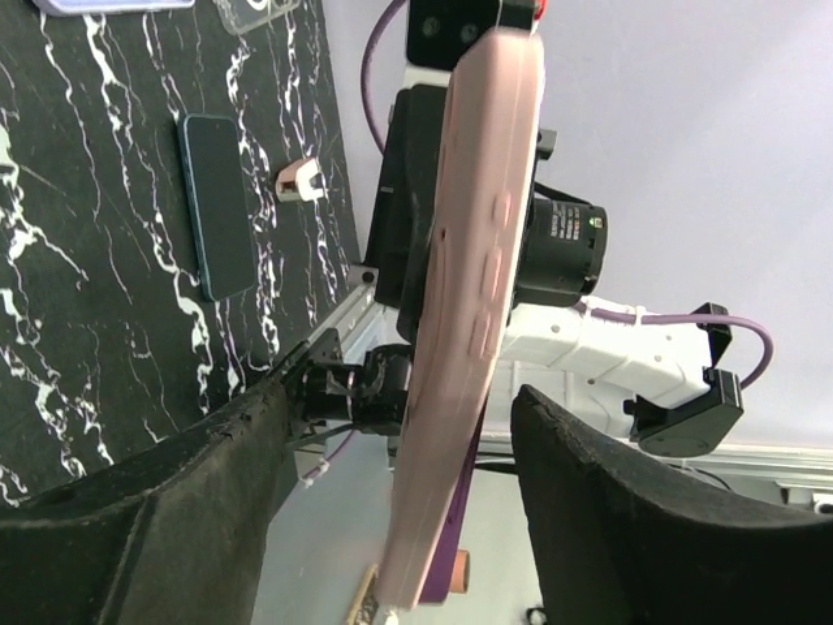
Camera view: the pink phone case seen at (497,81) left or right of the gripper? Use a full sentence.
Aligning the TCP with the pink phone case seen at (497,81) requires a shift to the right.
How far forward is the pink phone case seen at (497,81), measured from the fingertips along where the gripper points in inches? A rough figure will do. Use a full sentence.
Along the tool axis, the pink phone case seen at (497,81) sits beyond the tool tip by 1 inch.
